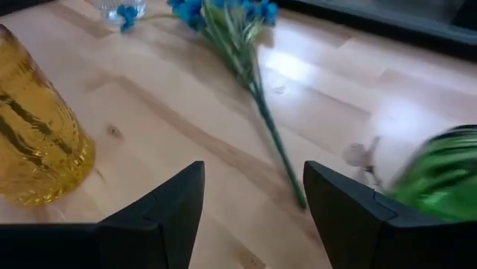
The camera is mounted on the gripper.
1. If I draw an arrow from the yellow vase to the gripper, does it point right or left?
right
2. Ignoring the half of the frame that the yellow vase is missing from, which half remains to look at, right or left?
left
